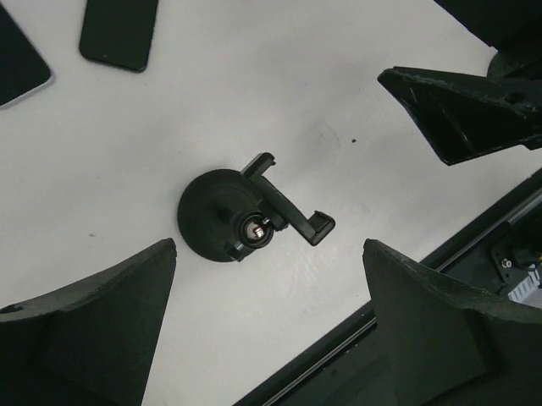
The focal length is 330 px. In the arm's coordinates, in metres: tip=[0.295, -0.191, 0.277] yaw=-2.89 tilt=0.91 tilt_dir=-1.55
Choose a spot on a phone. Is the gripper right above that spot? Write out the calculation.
Phone: at (117, 25)
Spot straight below the gripper: (233, 231)
Gap right in the picture ≈ -0.103 m
Gap up in the picture ≈ 0.218 m
Picture right, in the arm's axes = (cos(yaw), sin(yaw)) = (cos(-2.89), sin(-2.89)) = (-0.969, -0.249)
Picture up, in the arm's axes = (-sin(yaw), cos(yaw)) = (0.249, -0.969)
Move = gap right × picture right + gap up × picture up = -0.103 × (-0.969, -0.249) + 0.218 × (0.249, -0.969) = (0.154, -0.186) m
Target = tip + move = (0.295, -0.191) + (0.154, -0.186) = (0.449, -0.377) m
Length of the move = √(0.154² + (-0.186)²) = 0.241 m
Lined up (within 0.02 m)? 0.241 ≥ 0.02, so no
